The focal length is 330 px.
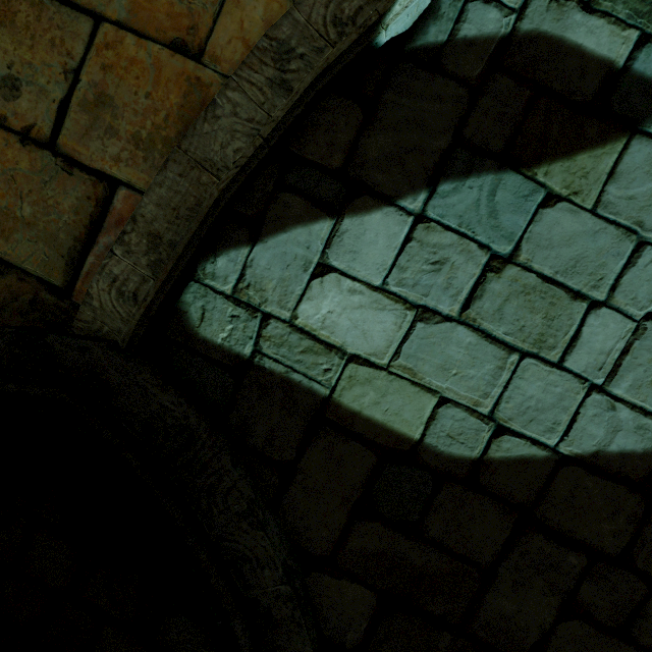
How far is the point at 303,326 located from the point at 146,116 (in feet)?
4.39

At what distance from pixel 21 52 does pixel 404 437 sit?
284 centimetres

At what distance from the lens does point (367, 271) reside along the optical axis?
1.71 metres

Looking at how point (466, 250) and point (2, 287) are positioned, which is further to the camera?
point (2, 287)

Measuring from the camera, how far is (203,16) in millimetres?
1609

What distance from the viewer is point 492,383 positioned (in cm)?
171

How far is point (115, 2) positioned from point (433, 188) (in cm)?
185

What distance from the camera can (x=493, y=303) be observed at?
66.1 inches

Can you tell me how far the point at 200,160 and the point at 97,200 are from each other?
0.60 meters

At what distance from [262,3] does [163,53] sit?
546 mm

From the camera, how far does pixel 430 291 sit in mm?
1700

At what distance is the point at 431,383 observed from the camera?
1734 millimetres

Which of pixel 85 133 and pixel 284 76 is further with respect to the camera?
pixel 85 133

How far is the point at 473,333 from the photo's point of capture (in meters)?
1.70

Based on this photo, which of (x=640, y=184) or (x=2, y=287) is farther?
(x=2, y=287)

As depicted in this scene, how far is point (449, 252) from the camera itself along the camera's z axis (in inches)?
66.0

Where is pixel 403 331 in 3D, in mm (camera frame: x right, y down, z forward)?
(414, 30, 1731)

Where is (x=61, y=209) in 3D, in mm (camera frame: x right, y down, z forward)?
(-1403, -619, 1729)

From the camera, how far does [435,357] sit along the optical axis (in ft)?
5.64

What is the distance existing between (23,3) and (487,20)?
2331 mm

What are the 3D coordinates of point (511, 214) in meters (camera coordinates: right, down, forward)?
(0.94, -0.56, 1.64)
